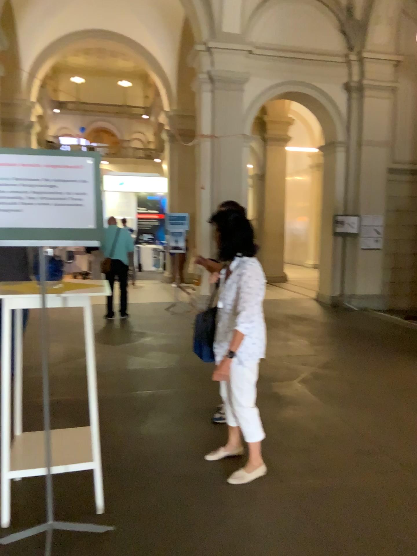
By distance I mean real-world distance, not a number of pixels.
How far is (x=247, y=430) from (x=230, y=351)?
550 mm

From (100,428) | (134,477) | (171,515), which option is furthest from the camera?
(100,428)

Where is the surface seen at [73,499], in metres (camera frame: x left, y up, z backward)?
(0.74, -1.22, -2.51)

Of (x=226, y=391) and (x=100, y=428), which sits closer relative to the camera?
(x=226, y=391)

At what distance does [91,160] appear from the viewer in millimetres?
1951

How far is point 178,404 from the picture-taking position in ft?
12.9

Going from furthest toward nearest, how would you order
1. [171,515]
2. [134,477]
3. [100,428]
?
[100,428], [134,477], [171,515]

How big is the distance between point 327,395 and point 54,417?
234 centimetres

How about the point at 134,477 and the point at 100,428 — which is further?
the point at 100,428

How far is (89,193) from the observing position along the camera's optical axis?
6.42 feet

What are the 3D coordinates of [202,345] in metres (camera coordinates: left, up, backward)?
(0.05, -0.43, -2.88)

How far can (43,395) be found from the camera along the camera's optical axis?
6.79ft

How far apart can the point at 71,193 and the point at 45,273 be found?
2.10ft

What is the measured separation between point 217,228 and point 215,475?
1471mm

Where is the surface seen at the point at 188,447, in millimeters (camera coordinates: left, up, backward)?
(138, -1155, -3109)

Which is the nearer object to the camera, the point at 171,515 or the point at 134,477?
the point at 171,515

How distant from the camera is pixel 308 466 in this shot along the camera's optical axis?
9.48 feet

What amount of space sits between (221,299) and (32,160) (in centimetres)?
130

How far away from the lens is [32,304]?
90.4 inches

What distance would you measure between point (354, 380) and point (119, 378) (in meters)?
2.35

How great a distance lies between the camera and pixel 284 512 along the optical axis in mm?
2430

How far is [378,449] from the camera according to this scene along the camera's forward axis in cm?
315

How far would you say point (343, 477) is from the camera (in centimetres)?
277
